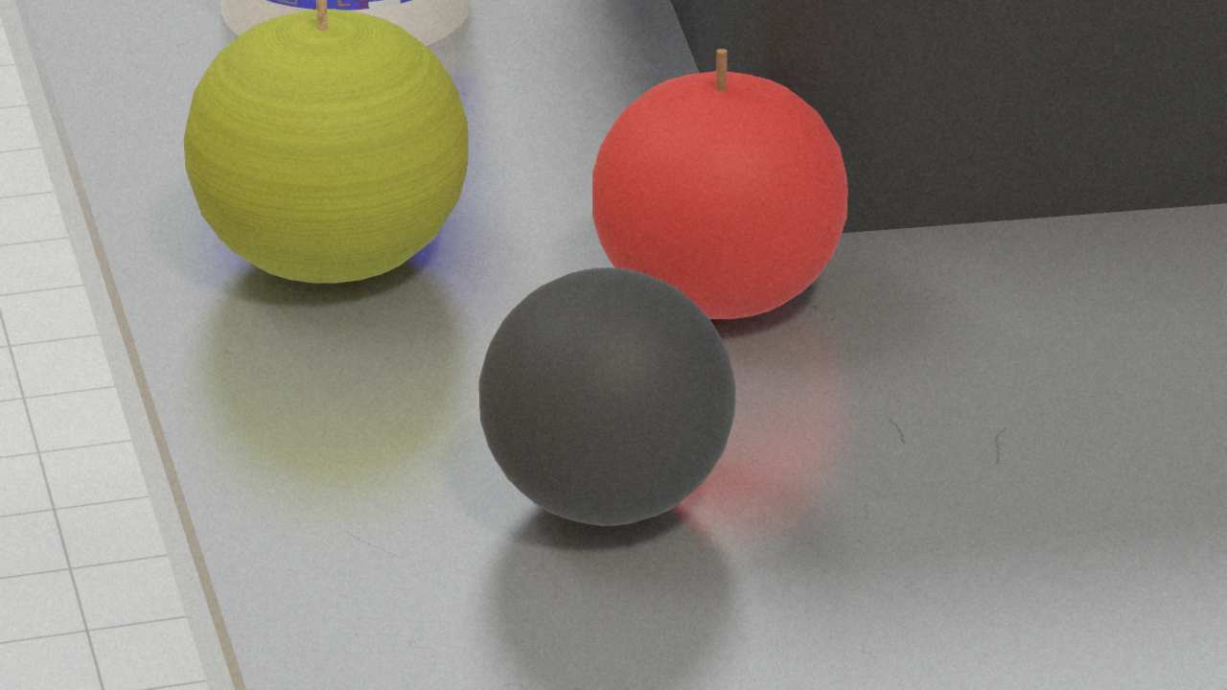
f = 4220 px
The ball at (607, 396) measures 2.2 inches across.
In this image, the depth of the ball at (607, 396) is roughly 35.5 inches.
